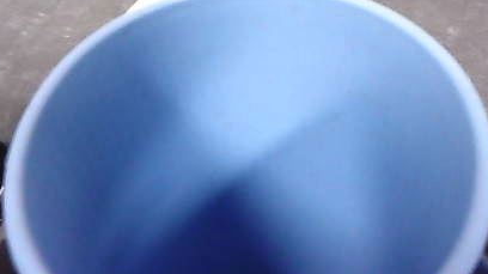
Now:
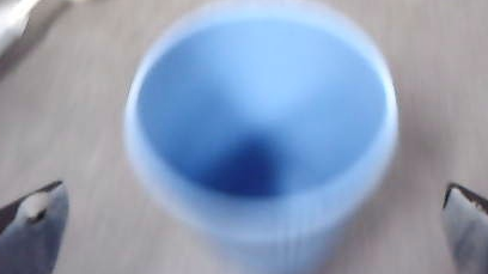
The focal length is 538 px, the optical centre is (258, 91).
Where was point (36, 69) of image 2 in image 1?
hidden
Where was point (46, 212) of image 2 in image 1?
on the gripper
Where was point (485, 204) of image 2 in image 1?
on the gripper
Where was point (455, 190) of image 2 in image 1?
on the gripper
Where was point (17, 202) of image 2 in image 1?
on the gripper
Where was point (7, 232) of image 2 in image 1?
on the gripper
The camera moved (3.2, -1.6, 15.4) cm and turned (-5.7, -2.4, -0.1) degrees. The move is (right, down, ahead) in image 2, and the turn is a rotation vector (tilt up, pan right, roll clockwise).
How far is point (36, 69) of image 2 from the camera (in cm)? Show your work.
Same point in image 1: hidden, so can't triangulate
Depth ~ 31.0 cm
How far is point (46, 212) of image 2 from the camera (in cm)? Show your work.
Same point in image 1: it moves with the camera, so can't triangulate
Depth ~ 11.4 cm
